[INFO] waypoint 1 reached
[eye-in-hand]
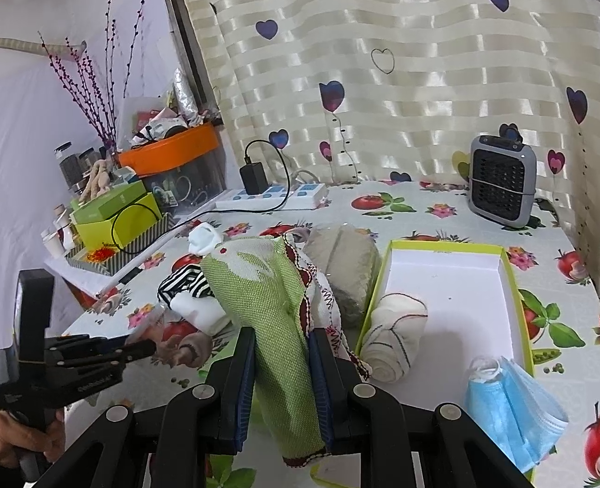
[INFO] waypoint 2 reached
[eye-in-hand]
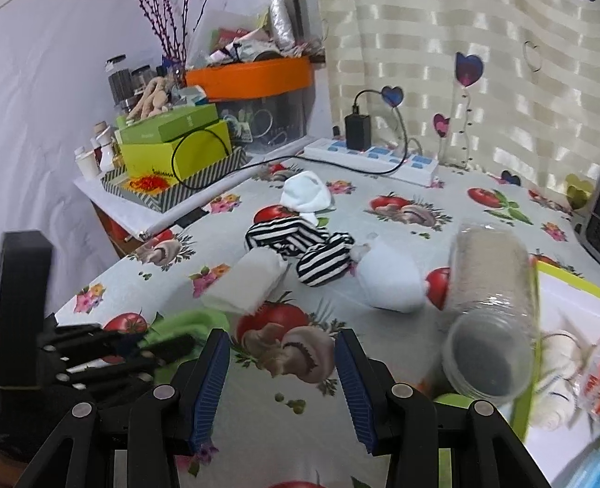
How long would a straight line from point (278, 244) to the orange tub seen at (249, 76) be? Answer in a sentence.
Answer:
From point (278, 244) to the orange tub seen at (249, 76) it is 383 millimeters.
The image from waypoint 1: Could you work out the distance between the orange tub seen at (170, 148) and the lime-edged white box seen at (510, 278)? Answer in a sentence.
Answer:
The 3D distance between the orange tub seen at (170, 148) and the lime-edged white box seen at (510, 278) comes to 691 millimeters.
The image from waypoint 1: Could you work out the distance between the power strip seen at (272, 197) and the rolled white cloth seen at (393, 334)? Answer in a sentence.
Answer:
Between the power strip seen at (272, 197) and the rolled white cloth seen at (393, 334), the distance is 439 millimeters.
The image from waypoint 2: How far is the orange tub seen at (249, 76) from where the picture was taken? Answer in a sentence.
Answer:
The orange tub seen at (249, 76) appears at a camera distance of 486 millimeters.
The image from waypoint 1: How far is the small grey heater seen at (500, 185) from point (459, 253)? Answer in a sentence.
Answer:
The estimated distance from point (459, 253) to the small grey heater seen at (500, 185) is 155 millimeters.
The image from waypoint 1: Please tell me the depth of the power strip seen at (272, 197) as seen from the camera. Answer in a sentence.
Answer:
The depth of the power strip seen at (272, 197) is 588 millimeters.
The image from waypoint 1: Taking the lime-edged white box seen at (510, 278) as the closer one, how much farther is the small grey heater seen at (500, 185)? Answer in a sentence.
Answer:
Behind the lime-edged white box seen at (510, 278), at a greater camera distance, sits the small grey heater seen at (500, 185), by 103 millimeters.
